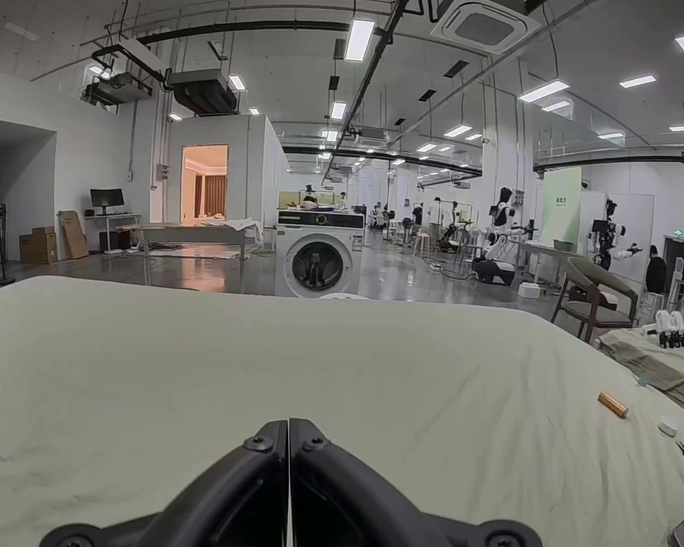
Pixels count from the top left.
(1) Estimate the distance that separates pixel (401, 49) and pixel (223, 375). Report lengths in m. Digits only.
Solution: 8.17
(2) Find the depth of pixel (265, 78). Report lengths in m. Digits only.
Solution: 7.75
(3) For this image, determine the depth of pixel (223, 375). Report lengths in m. Digits only.
Solution: 0.44
(4) What's the distance to pixel (504, 273) from the camera position? Report lengths in m. Digits only.
Solution: 4.38
(5) Pixel (291, 124) and pixel (175, 146): distance? Report lengths in m. Digits only.
Solution: 3.73
(6) Pixel (504, 273) from pixel (265, 78), distance? Report lengths in m. Digits only.
Solution: 8.19
(7) What distance separates pixel (291, 124) from the camera? Report lengths in m. Digits only.
Solution: 8.40
